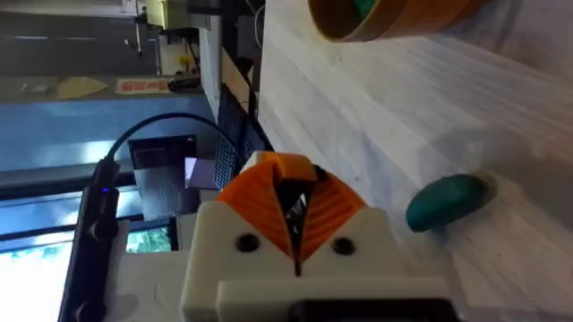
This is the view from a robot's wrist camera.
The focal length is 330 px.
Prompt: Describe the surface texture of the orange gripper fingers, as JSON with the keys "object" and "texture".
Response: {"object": "orange gripper fingers", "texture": "ridged"}

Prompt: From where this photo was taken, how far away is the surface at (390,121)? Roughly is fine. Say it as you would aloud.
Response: Thirty-five centimetres

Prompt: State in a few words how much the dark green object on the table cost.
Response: Can't tell its price from the photo

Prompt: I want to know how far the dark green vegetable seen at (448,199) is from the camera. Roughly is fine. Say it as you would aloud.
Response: Twenty-five centimetres

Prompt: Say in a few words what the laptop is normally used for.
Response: Computing tasks, such as typing and browsing

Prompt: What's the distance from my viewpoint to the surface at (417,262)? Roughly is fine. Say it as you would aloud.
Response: Thirty-three centimetres

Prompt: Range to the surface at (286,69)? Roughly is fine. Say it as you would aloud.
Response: Sixty-three centimetres

